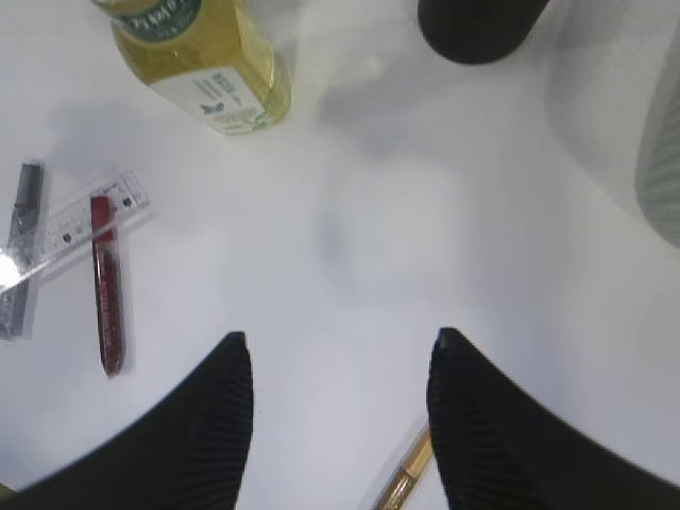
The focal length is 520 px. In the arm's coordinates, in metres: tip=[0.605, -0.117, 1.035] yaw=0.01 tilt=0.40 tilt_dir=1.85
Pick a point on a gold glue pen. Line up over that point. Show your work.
Gold glue pen: pixel (402, 483)
Going straight down, the gripper lands at: (370, 256)
Gap right in the image: about 0.020 m
Gap up in the image: about -0.147 m
Image right, in the arm's axes = (cos(yaw), sin(yaw)) = (cos(0.01), sin(0.01)) = (1.000, 0.010)
Image up, in the arm's axes = (-sin(yaw), cos(yaw)) = (-0.010, 1.000)
Move = gap right * image right + gap up * image up = 0.020 * (1.000, 0.010) + (-0.147) * (-0.010, 1.000) = (0.021, -0.147) m
Target = tip + move = (0.605, -0.117) + (0.021, -0.147) = (0.626, -0.264) m
Distance to move = sqrt(0.021^2 + (-0.147)^2) = 0.148 m
Lined up to begin with (within 0.02 m)? 0.148 >= 0.02, so no
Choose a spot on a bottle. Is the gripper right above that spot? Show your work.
Bottle: pixel (465, 31)
Going straight down, the gripper lands at: (370, 256)
Gap right in the image: about 0.058 m
Gap up in the image: about 0.138 m
Image right, in the arm's axes = (cos(yaw), sin(yaw)) = (cos(0.01), sin(0.01)) = (1.000, 0.010)
Image up, in the arm's axes = (-sin(yaw), cos(yaw)) = (-0.010, 1.000)
Move = gap right * image right + gap up * image up = 0.058 * (1.000, 0.010) + 0.138 * (-0.010, 1.000) = (0.057, 0.139) m
Target = tip + move = (0.605, -0.117) + (0.057, 0.139) = (0.662, 0.022) m
Distance to move = sqrt(0.057^2 + 0.139^2) = 0.150 m
Lined up (within 0.02 m)? 0.150 >= 0.02, so no
